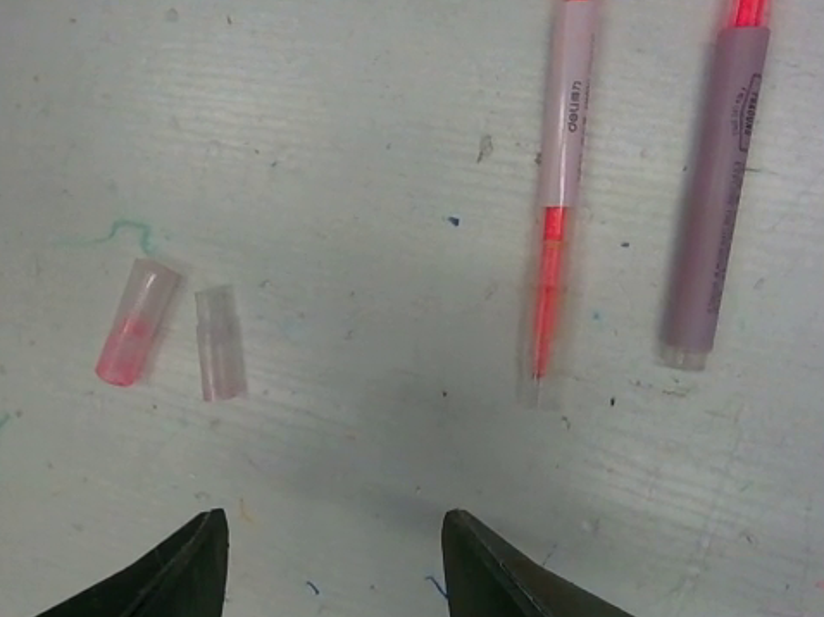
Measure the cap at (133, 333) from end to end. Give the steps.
True span ≈ 4.1 cm
Opposite edges: (115, 383), (159, 264)
Apparent span = √((159 − 115)² + (383 − 264)²) = 127 px
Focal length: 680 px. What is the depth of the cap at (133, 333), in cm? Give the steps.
Distance = focal length × true span / apparent span = 680 × 4.1 / 127 = 22.0 cm
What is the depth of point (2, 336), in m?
0.23
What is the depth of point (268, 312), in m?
0.20
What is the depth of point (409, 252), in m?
0.19
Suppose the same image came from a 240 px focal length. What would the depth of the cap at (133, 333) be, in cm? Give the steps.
Distance = focal length × true span / apparent span = 240 × 4.1 / 127 = 7.7 cm
